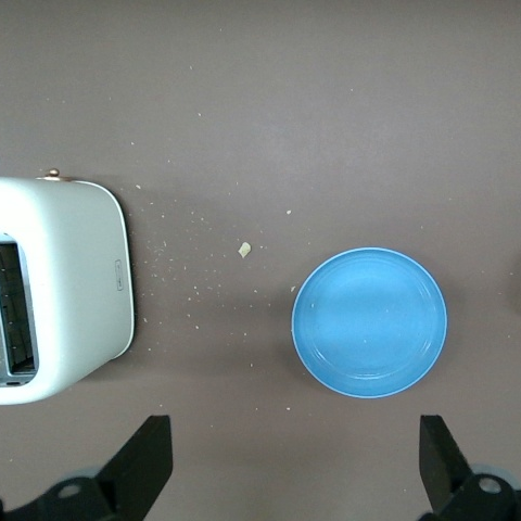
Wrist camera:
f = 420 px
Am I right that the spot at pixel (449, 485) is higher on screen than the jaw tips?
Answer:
no
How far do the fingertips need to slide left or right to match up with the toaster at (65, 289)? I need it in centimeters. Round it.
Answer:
24 cm left
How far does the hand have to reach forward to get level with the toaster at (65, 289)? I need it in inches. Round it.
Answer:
10 in
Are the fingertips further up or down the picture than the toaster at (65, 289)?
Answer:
down
